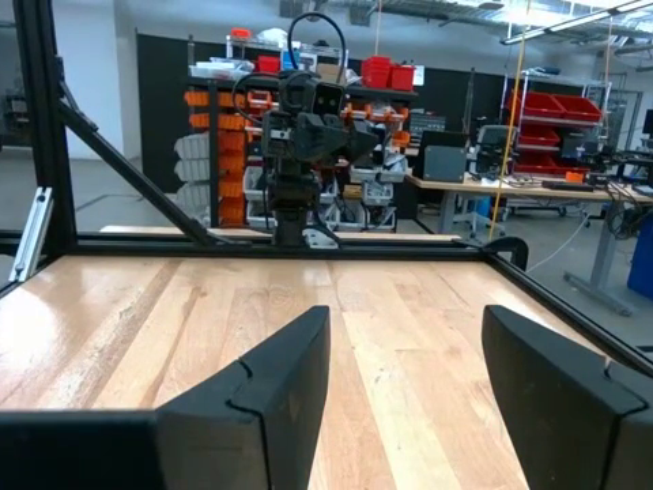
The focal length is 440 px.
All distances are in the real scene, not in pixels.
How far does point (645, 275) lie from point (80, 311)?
3516 millimetres

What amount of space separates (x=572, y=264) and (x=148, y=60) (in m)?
4.345

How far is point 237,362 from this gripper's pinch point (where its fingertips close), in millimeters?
47

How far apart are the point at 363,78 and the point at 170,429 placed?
2489mm

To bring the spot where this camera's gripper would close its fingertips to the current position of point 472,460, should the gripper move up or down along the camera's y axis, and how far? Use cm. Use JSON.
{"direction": "down", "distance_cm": 14.7}

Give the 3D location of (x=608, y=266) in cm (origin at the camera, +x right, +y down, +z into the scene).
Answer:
(198.6, 14.8, 289.5)

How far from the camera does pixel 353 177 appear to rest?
7.873ft

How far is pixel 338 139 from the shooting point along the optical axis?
1.828ft

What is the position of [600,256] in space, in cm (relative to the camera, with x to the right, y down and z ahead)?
(190.8, 8.0, 287.0)

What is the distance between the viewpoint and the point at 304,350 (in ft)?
0.260

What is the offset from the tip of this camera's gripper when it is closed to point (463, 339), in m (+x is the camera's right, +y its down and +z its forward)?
(0.145, 0.095, 0.405)

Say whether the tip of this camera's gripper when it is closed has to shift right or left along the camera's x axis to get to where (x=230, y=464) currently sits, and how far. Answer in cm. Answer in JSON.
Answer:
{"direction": "left", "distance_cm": 3.1}

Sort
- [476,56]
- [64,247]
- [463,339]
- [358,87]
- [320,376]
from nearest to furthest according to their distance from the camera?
[320,376]
[463,339]
[64,247]
[358,87]
[476,56]

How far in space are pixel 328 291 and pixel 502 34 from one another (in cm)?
559.8

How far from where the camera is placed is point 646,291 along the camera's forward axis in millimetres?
2922

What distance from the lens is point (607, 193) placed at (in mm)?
2449

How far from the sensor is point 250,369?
0.072 m

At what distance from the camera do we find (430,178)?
2.396 m

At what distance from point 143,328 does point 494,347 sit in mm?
492

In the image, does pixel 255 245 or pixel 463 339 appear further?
pixel 255 245

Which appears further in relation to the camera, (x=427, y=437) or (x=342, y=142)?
(x=342, y=142)

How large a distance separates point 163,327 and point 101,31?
5.631 meters

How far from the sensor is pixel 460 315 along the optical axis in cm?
58.0

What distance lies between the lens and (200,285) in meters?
0.643

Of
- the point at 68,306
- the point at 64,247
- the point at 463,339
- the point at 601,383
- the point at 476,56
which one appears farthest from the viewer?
the point at 476,56

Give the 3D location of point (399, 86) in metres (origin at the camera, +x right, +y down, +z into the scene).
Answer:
(0.398, -0.856, 2.338)

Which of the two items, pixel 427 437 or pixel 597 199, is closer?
pixel 427 437
